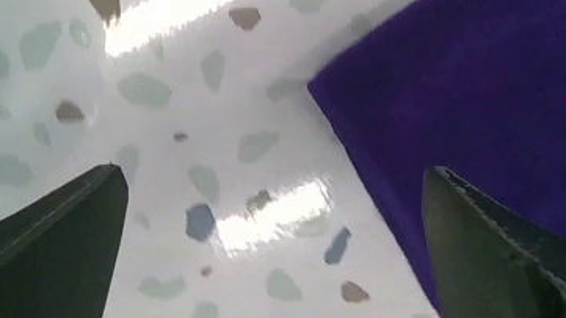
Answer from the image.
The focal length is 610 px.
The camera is 21.6 centimetres above the table.
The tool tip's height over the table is 7.7 centimetres.
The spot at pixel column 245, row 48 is 0.0 centimetres above the table.
